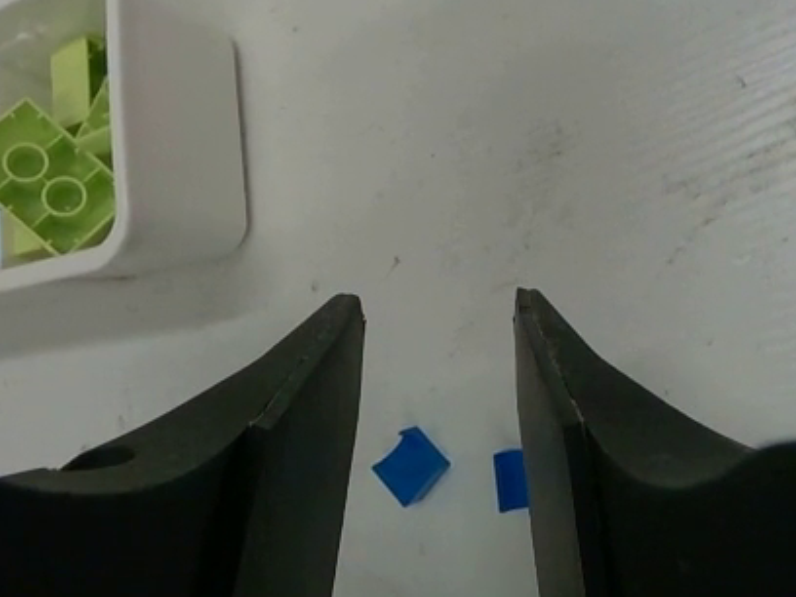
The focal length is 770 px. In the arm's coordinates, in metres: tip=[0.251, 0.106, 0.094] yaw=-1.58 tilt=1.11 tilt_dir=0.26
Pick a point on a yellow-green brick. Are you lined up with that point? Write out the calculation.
Yellow-green brick: at (41, 180)
Going straight down, the gripper lands at: (575, 316)
Offset right in the picture ~ -0.159 m
Offset up in the picture ~ 0.047 m
Picture right, in the arm's axes = (cos(yaw), sin(yaw)) = (cos(-1.58), sin(-1.58)) = (-0.009, -1.000)
Picture up, in the arm's axes = (-sin(yaw), cos(yaw)) = (1.000, -0.009)
Move = offset right * picture right + offset up * picture up = -0.159 * (-0.009, -1.000) + 0.047 * (1.000, -0.009) = (0.048, 0.159) m
Target = tip + move = (0.251, 0.106) + (0.048, 0.159) = (0.299, 0.265) m
Length of the move = sqrt(0.048**2 + 0.159**2) = 0.166 m
Lined up (within 0.02 m)? 0.166 >= 0.02, so no
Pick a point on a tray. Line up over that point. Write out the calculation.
Tray: at (178, 135)
Going straight down, the gripper lands at: (575, 316)
Offset right in the picture ~ -0.112 m
Offset up in the picture ~ 0.057 m
Picture right, in the arm's axes = (cos(yaw), sin(yaw)) = (cos(-1.58), sin(-1.58)) = (-0.009, -1.000)
Picture up, in the arm's axes = (-sin(yaw), cos(yaw)) = (1.000, -0.009)
Move = offset right * picture right + offset up * picture up = -0.112 * (-0.009, -1.000) + 0.057 * (1.000, -0.009) = (0.058, 0.111) m
Target = tip + move = (0.251, 0.106) + (0.058, 0.111) = (0.309, 0.217) m
Length of the move = sqrt(0.058**2 + 0.111**2) = 0.125 m
Lined up already (within 0.02 m)? 0.125 >= 0.02, so no
